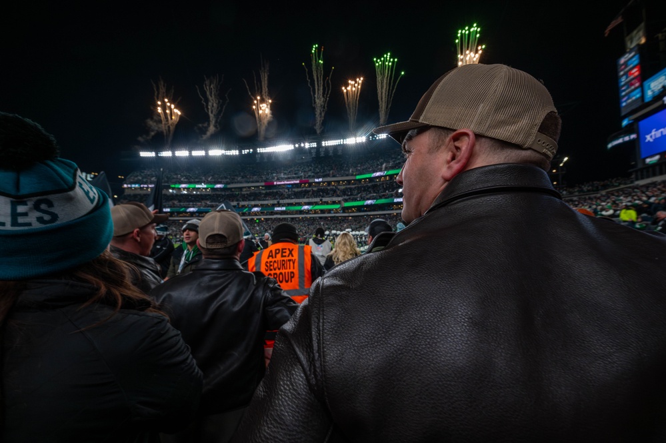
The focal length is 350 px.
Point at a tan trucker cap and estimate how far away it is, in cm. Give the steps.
Location: (485, 106)
Edge pixels: (377, 128), (555, 109)
Size in pixels = √((555 - 377)² + (128 - 109)²) = 179 px
True size ≈ 30.9 cm
Distance = focal length · true size / size in pixels = 350 · 30.9 / 179 = 60.4 cm
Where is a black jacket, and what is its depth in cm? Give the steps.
Location: (225, 326)
Edge pixels: (216, 260), (236, 408)
Size in pixels = √((236 - 216)² + (408 - 260)²) = 149 px
True size ≈ 51.0 cm
Distance = focal length · true size / size in pixels = 350 · 51.0 / 149 = 119.8 cm
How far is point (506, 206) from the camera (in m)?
0.513
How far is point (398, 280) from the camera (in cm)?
46.9
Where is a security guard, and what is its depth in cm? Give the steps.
Location: (288, 262)
Edge pixels: (273, 231), (309, 291)
Size in pixels = √((309 - 273)² + (291 - 231)²) = 70 px
True size ≈ 43.7 cm
Distance = focal length · true size / size in pixels = 350 · 43.7 / 70 = 218.5 cm
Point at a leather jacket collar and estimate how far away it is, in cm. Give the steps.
Location: (495, 182)
Edge pixels: (435, 199), (547, 175)
Size in pixels = √((547 - 435)² + (199 - 175)²) = 115 px
True size ≈ 17.8 cm
Distance = focal length · true size / size in pixels = 350 · 17.8 / 115 = 54.2 cm
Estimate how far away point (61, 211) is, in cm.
61.8
